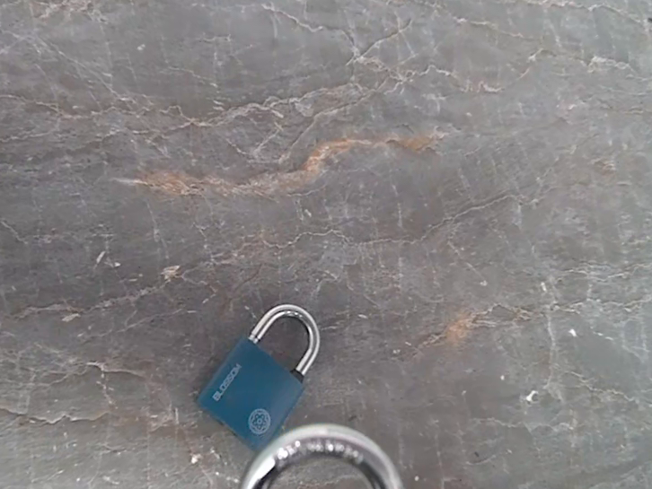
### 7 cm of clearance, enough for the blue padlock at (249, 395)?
yes

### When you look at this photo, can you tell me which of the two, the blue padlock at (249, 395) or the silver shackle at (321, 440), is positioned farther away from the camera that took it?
blue padlock

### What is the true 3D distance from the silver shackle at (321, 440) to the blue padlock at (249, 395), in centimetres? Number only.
18.2

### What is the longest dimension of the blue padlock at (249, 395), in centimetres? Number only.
6.3

